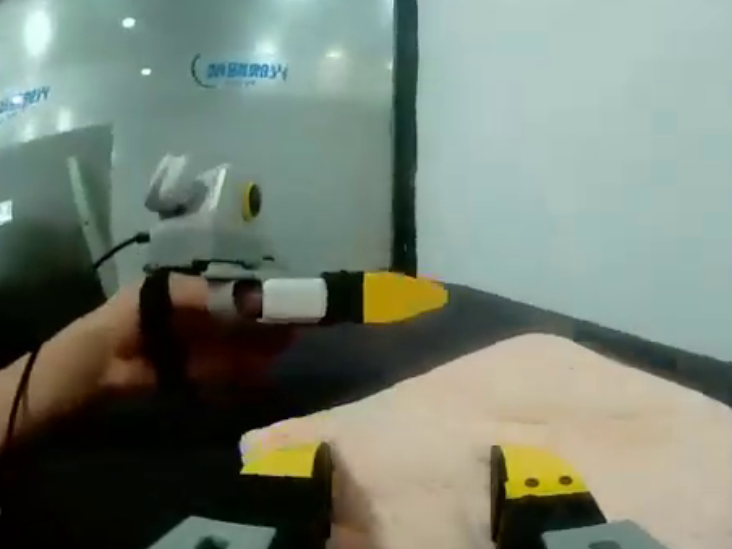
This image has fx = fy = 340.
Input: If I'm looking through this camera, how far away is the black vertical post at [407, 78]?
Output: 79.9 centimeters.
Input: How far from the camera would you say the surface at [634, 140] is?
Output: 33.1 centimeters.
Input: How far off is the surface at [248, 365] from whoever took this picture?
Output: 21.5 centimeters.
